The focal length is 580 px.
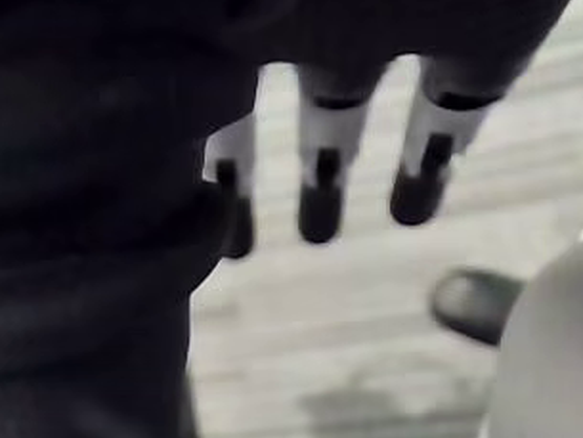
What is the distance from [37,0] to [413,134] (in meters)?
0.134

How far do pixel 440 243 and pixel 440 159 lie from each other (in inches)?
17.56

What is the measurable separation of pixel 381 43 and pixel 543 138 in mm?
568

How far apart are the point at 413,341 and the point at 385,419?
0.284 feet

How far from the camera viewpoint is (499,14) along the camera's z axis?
88 mm

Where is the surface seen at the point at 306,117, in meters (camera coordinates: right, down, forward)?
(0.004, -0.025, 0.152)

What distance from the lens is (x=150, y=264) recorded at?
6.3 centimetres

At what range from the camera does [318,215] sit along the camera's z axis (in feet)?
0.696

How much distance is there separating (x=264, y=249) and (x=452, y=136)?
494 mm

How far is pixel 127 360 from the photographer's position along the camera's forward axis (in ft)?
0.215

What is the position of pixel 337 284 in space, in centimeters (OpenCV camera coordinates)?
(4.9, 7.0, 62.0)

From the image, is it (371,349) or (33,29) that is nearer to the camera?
(33,29)

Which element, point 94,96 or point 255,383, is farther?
point 255,383

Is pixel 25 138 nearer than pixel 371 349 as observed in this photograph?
Yes

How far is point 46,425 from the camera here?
63 mm

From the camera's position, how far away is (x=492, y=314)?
57.9cm

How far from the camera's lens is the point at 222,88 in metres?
0.064

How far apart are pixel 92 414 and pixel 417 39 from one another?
7.0 centimetres

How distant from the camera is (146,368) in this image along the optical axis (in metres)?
0.068

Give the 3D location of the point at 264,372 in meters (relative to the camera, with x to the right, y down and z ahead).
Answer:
(-0.029, 0.167, 0.617)

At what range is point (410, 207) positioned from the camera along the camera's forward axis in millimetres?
208
